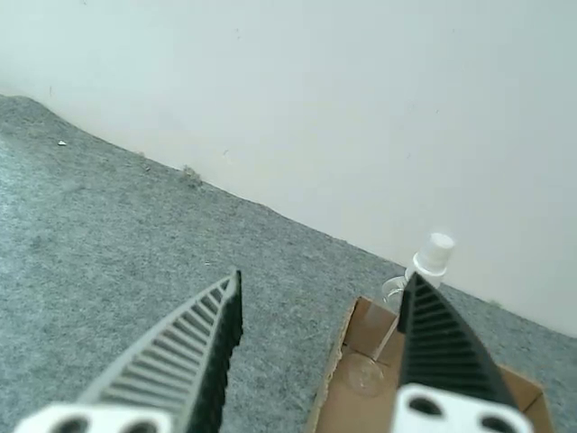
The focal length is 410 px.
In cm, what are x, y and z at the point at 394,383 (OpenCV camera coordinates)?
(8.8, 13.6, 33.7)

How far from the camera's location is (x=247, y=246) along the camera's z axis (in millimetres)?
434

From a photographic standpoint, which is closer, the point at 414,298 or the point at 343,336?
the point at 414,298

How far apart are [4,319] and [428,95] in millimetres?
414

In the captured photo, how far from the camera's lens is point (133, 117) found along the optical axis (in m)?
0.505

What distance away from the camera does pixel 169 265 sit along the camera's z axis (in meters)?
0.370

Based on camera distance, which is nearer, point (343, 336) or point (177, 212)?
point (343, 336)

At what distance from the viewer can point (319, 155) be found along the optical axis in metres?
0.472

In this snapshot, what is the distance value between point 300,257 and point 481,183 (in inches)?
8.42

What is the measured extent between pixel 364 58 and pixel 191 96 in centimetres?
20.1

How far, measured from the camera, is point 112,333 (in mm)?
293

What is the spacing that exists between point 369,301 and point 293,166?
0.697 ft

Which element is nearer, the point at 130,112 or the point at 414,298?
the point at 414,298

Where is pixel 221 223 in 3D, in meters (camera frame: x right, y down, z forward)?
(-0.075, 0.004, 0.455)

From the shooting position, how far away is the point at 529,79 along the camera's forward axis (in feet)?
1.287

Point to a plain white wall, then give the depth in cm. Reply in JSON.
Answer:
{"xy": [361, 108], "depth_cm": 43.9}

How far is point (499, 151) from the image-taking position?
1.401ft

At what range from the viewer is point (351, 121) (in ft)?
1.467
